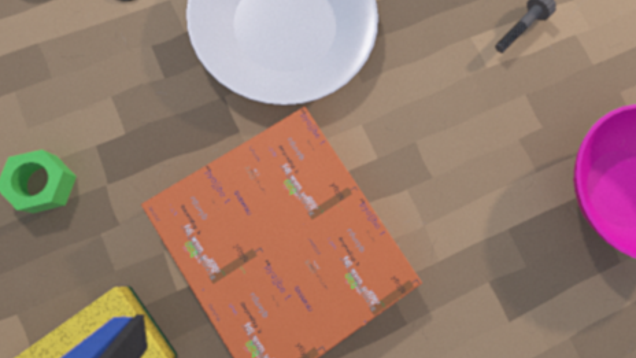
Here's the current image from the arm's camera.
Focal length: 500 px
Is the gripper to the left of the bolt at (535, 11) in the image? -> yes
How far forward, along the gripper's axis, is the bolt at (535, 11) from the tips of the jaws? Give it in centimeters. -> about 35.3 cm
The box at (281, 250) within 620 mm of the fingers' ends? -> yes
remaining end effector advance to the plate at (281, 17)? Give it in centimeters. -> about 33.9 cm
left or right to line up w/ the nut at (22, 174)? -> left
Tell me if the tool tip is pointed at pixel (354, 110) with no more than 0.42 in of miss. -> no
